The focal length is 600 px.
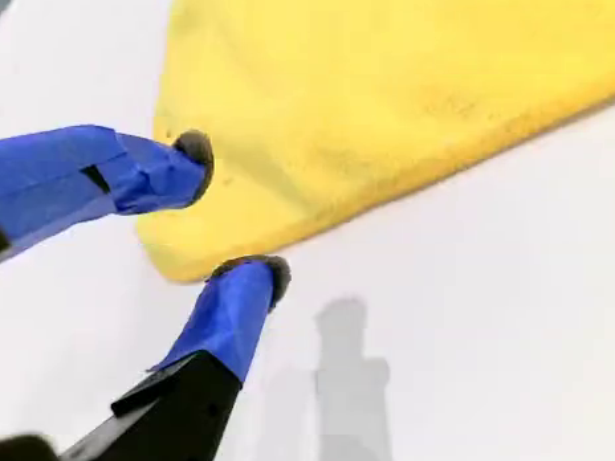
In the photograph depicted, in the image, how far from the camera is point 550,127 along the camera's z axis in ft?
0.484

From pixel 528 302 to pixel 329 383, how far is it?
6.6cm

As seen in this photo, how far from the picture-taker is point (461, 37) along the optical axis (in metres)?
0.163

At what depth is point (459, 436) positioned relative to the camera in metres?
0.148

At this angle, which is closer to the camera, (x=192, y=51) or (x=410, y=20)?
(x=410, y=20)

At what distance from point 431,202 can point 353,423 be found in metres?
0.066

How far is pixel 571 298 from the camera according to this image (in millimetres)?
136

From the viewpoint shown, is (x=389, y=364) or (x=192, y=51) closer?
(x=389, y=364)

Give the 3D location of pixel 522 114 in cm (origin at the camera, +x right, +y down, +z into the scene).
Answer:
(5.3, -2.9, 14.7)

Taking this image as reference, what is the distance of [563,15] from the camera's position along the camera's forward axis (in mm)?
145

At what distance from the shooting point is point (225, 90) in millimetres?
238

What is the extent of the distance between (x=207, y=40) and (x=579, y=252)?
0.601 ft

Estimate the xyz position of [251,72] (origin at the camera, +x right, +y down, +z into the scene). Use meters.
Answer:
(-0.022, -0.061, 0.229)

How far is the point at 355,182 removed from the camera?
0.592 ft

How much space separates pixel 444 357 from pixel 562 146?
6.0 cm

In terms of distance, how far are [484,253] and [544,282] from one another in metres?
0.017

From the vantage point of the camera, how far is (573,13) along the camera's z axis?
0.144 meters

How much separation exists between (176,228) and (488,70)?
0.140 metres

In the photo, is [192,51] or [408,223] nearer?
[408,223]

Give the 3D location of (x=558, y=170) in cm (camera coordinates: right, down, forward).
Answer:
(6.1, -1.5, 14.5)

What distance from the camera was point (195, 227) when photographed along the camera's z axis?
23.6 centimetres
